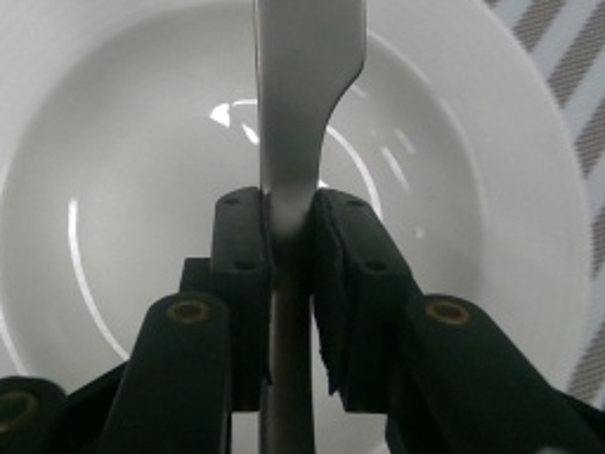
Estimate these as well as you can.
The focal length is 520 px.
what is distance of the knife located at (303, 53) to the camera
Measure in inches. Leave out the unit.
3.6
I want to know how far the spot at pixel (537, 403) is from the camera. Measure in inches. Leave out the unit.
2.2
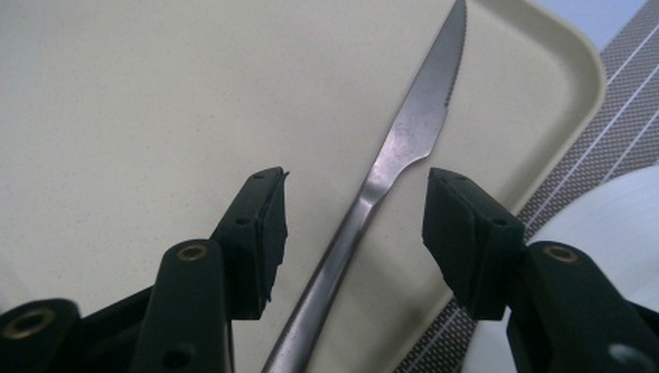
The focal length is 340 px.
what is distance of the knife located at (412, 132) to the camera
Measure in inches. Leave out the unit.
6.0
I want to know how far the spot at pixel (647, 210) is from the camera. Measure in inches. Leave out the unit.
4.4
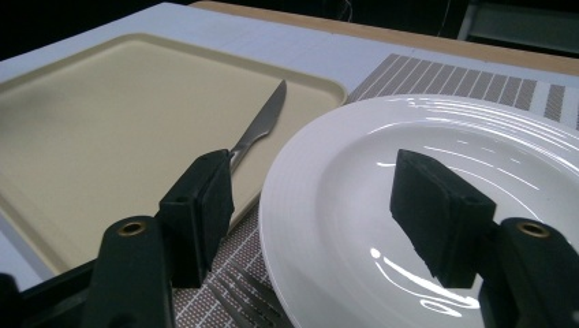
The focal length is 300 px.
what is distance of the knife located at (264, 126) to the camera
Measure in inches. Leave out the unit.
10.4
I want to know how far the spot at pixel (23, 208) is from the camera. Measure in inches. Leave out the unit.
8.6
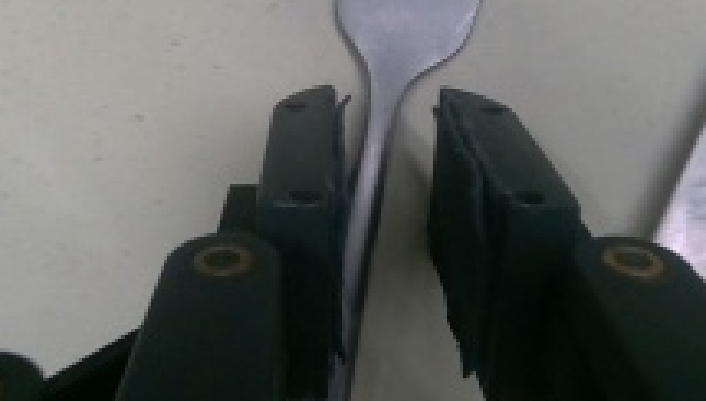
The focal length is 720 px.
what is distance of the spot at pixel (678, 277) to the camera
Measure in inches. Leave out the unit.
2.7
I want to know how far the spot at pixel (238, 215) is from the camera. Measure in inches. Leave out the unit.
3.3
